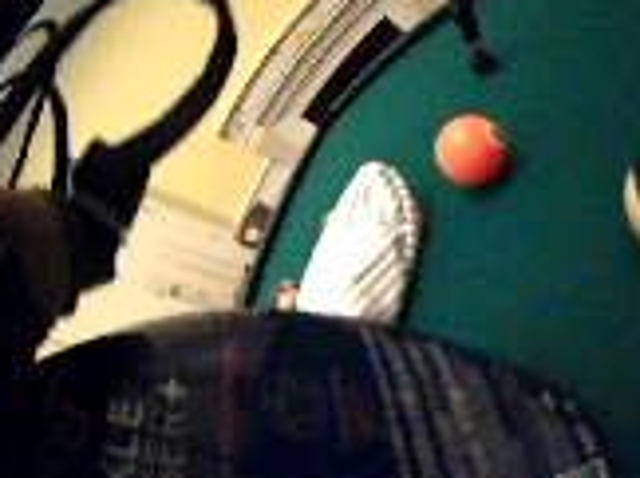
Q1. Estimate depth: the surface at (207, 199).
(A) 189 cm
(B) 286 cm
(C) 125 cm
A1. B

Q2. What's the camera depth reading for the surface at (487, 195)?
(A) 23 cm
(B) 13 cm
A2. A

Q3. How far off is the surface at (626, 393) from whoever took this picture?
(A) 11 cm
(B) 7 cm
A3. B

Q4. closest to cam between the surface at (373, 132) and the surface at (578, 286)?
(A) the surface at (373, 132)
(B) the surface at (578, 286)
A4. B

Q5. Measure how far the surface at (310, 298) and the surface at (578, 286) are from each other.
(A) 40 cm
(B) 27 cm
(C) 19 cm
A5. B

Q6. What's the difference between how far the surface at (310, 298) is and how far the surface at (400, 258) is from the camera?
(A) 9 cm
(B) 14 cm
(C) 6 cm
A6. A

